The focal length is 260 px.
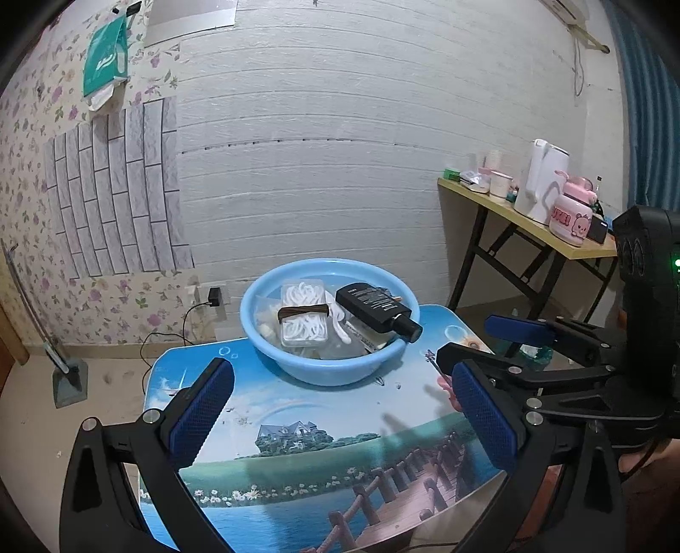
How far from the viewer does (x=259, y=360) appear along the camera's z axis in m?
0.39

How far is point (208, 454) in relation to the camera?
0.24m

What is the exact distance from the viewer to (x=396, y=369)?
0.38 meters

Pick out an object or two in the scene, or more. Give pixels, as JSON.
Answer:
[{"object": "small green light", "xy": [677, 263]}]

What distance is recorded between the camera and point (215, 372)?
9.2 centimetres

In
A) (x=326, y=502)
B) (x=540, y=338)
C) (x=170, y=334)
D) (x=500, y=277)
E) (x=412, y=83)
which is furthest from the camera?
(x=500, y=277)

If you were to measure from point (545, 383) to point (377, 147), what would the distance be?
0.83 m

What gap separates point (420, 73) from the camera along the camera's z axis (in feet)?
2.05

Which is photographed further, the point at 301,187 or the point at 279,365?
the point at 301,187

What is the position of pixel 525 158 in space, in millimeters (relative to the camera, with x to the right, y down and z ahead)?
(850, -585, 884)

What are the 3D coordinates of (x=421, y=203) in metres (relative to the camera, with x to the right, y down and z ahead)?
(0.297, -0.299, 0.907)

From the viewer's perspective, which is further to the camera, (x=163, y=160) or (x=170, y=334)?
(x=170, y=334)

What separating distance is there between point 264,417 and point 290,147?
2.318 ft

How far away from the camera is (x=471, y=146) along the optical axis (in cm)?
81.3

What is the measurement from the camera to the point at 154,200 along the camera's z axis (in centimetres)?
64.9

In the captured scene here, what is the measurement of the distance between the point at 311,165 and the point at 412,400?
27.42 inches

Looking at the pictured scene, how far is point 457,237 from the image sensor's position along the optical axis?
3.397 feet

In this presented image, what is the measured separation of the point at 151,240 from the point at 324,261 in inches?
26.55
